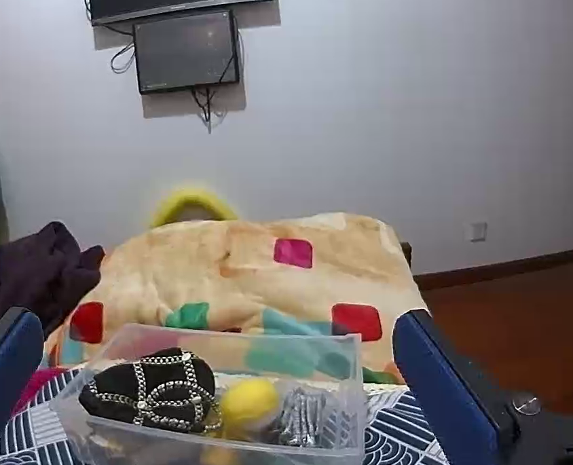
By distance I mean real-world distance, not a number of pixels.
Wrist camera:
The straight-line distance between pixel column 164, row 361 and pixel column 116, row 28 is 1.52 metres.
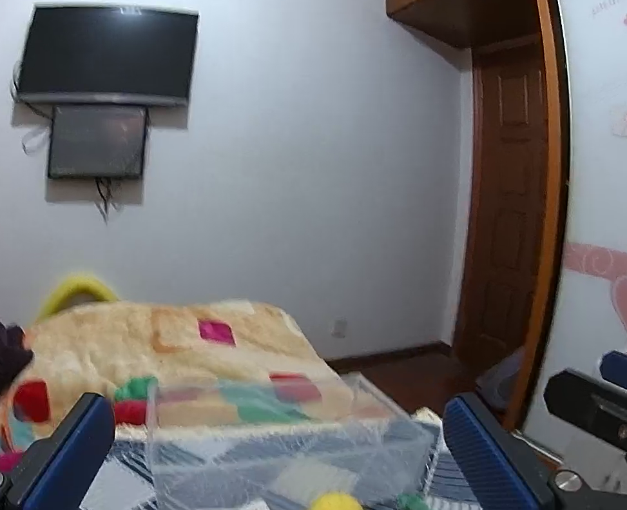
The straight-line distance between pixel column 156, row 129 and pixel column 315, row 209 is 0.83 metres.
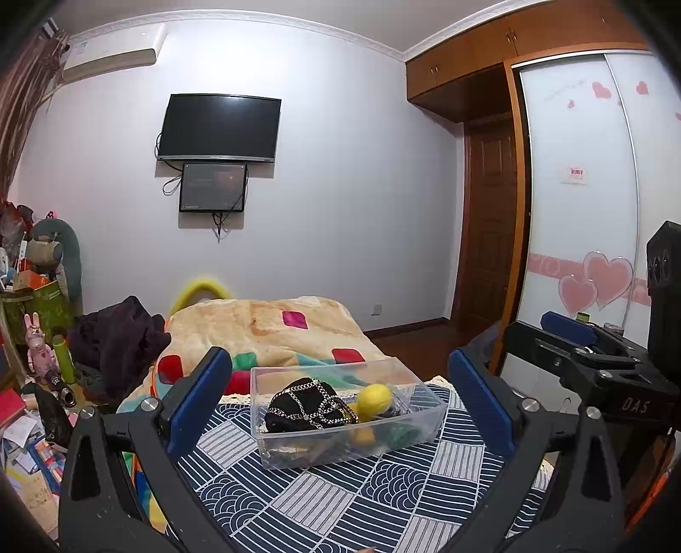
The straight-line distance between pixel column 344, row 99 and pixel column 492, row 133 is 1.33 metres.
